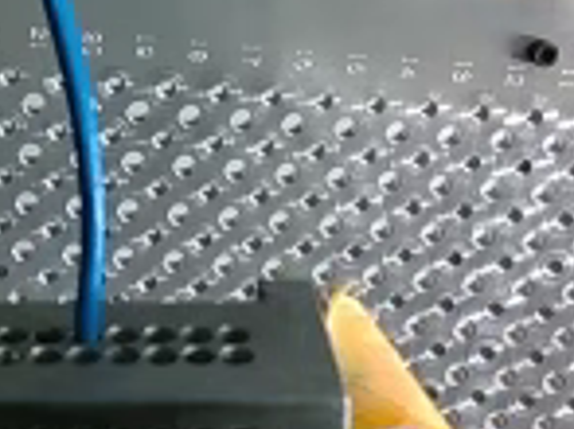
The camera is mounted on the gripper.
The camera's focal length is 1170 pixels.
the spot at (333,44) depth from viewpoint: 18 inches
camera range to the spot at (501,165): 19 inches
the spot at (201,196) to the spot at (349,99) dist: 3 inches
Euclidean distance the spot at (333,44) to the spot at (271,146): 2 inches
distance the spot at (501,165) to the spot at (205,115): 5 inches
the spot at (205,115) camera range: 18 inches
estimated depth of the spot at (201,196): 18 inches
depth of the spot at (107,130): 18 inches
